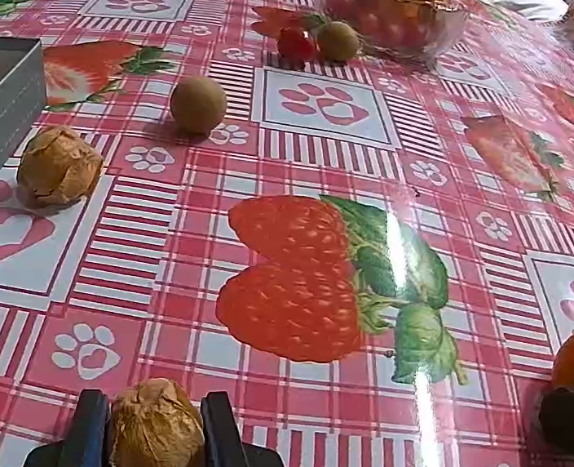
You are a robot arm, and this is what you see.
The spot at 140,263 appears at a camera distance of 159 mm.
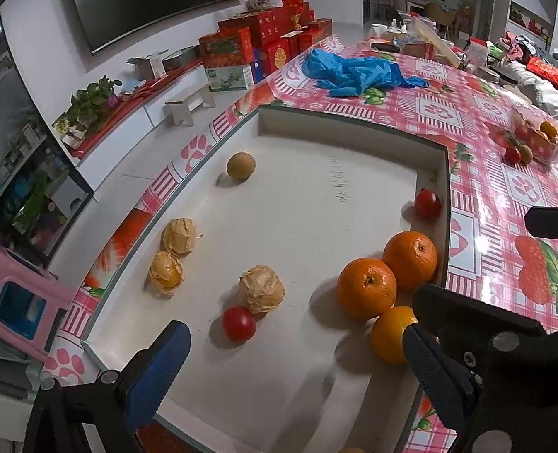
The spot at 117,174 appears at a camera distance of 1258 mm.
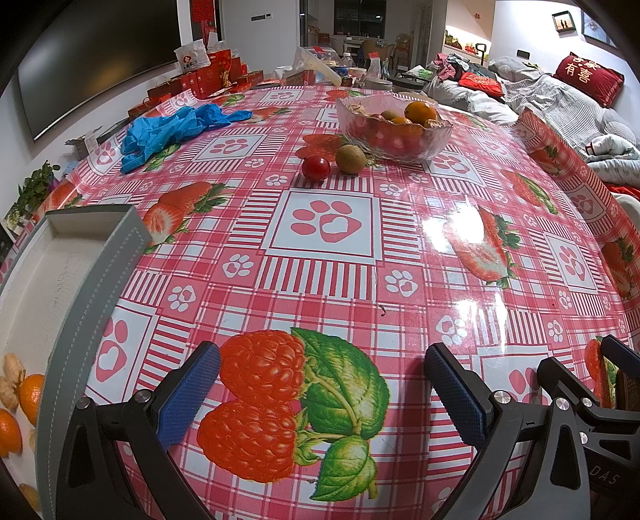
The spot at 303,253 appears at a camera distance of 151 mm.
